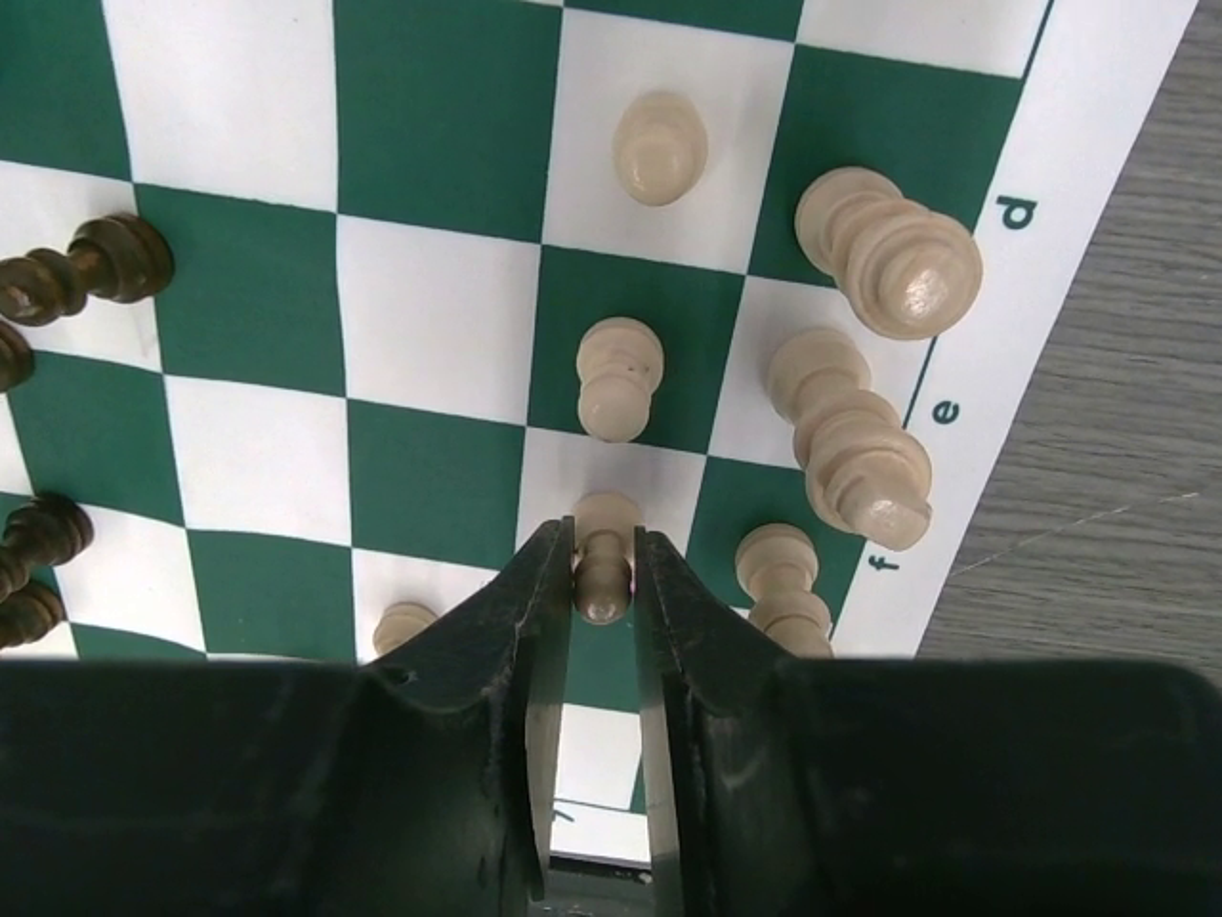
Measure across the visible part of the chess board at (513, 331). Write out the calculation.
Real size ≈ 19.7 cm
Opposite edges: (27, 331), (1047, 331)
Size in pixels = 1047 - 27 = 1020 px
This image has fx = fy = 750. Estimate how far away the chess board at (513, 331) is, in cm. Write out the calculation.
Distance = focal length · real size / size in pixels = 750 · 19.7 / 1020 = 14.5 cm
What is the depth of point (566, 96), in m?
0.122
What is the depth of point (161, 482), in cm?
16.3
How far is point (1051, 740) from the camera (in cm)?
3.3
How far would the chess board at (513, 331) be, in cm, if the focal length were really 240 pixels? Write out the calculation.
Distance = focal length · real size / size in pixels = 240 · 19.7 / 1020 = 4.6 cm
